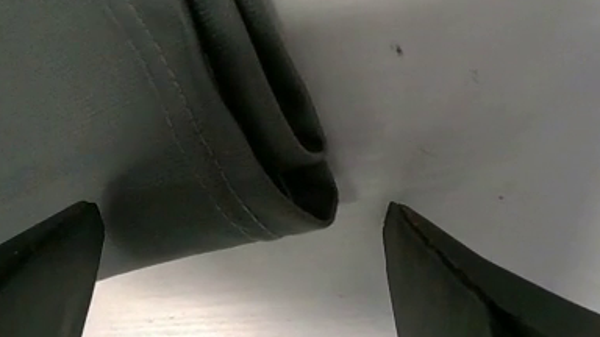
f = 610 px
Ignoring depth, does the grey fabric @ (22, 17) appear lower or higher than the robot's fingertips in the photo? Higher
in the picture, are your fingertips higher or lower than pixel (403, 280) Higher
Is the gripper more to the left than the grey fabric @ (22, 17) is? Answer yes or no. No
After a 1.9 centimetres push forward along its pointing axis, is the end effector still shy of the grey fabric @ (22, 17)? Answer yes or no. Yes
